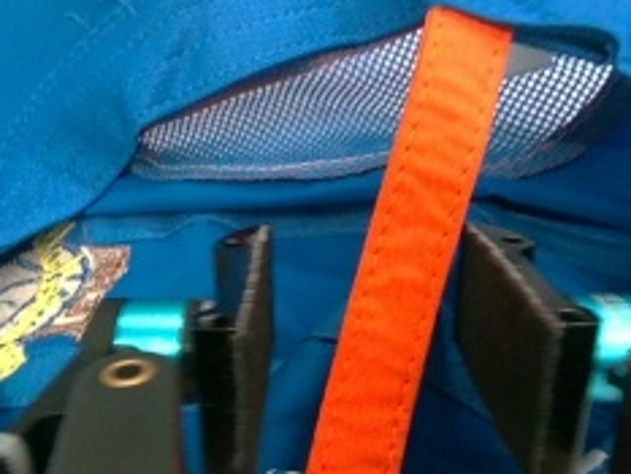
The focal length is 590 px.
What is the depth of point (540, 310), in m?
0.07
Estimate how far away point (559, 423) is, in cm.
7.1
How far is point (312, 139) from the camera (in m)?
0.15
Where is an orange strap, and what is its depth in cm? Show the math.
Pixel: (456, 88)
Opposite edges: (366, 247), (447, 268)
Size in pixels = √((447 - 366)² + (268 - 247)²) = 84 px
Real size ≈ 1.2 cm
Depth = focal length · real size / size in pixels = 590 · 1.2 / 84 = 8.4 cm
